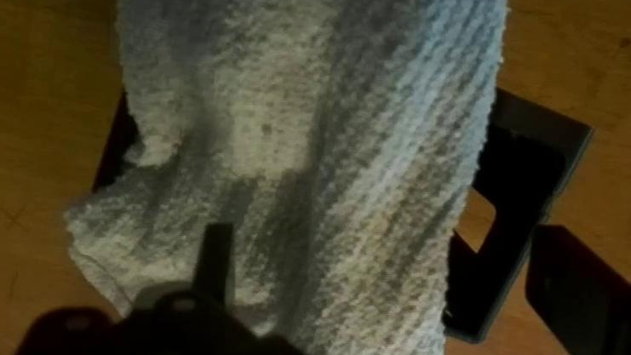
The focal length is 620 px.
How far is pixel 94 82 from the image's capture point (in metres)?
0.296

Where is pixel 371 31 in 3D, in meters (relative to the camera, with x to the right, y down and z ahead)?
(0.013, -0.034, 0.148)

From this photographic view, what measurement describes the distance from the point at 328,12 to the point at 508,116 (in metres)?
0.073

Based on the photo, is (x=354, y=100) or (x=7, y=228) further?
(x=7, y=228)

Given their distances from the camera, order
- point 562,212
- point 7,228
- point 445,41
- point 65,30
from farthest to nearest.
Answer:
point 562,212, point 7,228, point 65,30, point 445,41

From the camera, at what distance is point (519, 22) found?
1.022 feet

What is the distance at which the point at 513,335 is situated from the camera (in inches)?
14.59

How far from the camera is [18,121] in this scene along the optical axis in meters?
0.297

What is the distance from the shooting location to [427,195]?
0.525 ft

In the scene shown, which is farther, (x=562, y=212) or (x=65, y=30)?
(x=562, y=212)

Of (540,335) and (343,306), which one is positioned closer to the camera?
(343,306)

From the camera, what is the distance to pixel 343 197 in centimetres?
15.8

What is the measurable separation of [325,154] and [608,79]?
0.739 feet

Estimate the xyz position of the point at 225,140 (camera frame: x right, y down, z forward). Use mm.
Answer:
(-25, -10, 169)

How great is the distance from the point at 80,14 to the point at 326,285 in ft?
0.642

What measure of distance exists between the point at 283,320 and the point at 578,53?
0.737ft

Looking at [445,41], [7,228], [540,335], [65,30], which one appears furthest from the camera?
[540,335]

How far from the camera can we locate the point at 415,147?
15.6 centimetres

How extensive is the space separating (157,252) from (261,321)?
0.118ft

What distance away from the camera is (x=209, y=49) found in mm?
156

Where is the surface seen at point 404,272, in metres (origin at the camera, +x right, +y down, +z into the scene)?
(0.022, 0.024, 0.163)

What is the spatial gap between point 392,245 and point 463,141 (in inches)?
1.24

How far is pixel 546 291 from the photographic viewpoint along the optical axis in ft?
0.520
